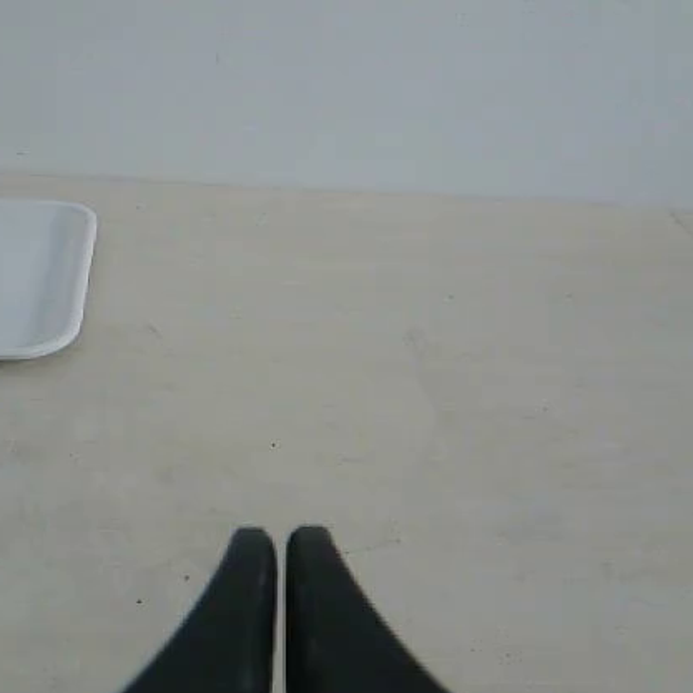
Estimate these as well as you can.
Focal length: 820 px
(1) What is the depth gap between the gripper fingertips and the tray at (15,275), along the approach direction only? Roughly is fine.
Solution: 41 centimeters
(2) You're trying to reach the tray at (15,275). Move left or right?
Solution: Left
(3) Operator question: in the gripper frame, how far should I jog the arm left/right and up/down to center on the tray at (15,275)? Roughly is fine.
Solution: Left: 17 centimeters; down: 6 centimeters
